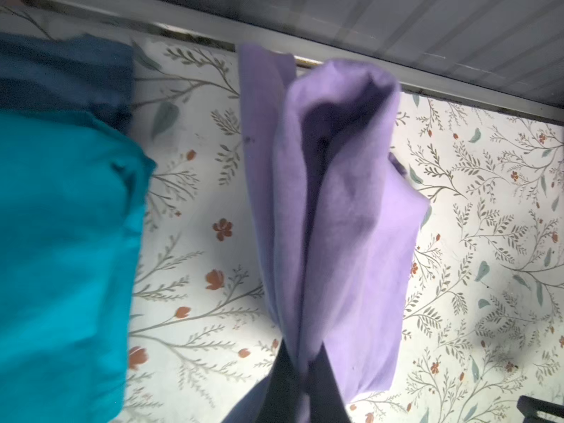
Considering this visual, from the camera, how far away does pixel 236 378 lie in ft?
0.672

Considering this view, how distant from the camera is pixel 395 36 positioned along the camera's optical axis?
248 millimetres

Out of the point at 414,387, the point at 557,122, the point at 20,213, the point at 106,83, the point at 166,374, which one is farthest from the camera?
the point at 557,122

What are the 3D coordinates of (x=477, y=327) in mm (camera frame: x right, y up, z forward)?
(251, -139, 285)

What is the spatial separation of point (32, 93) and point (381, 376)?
277mm

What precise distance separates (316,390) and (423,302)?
25.6cm

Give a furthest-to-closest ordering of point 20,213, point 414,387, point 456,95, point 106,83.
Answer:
point 456,95 > point 414,387 > point 106,83 > point 20,213

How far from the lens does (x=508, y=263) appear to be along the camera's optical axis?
12.06 inches

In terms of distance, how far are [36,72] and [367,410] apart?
13.96 inches

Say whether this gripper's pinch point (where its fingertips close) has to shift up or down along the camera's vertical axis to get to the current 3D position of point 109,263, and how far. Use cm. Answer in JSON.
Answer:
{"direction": "up", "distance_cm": 2.5}

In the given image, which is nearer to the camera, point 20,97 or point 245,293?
point 20,97

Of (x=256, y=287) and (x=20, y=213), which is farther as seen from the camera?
(x=256, y=287)

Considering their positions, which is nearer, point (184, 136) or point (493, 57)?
point (184, 136)

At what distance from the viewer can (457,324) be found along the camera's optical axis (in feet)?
0.906

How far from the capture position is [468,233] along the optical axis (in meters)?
0.287

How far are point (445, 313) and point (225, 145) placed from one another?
11.98 inches

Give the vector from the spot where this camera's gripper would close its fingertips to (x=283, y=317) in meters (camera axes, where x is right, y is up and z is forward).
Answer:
(-0.006, 0.017, -0.012)

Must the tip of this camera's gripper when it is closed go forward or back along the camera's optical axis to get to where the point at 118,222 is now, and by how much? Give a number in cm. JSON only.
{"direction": "forward", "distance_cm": 4.0}

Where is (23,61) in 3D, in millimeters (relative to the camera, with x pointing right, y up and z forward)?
(-138, 76, 139)

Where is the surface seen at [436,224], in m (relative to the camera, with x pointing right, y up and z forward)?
(0.188, -0.014, 0.272)

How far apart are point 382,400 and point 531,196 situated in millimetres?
346

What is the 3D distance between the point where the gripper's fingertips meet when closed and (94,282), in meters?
0.108

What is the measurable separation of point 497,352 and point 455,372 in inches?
3.16

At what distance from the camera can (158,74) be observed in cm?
19.7

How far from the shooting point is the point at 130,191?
5.41 inches

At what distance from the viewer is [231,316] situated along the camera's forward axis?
206mm

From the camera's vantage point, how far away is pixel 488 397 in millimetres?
286
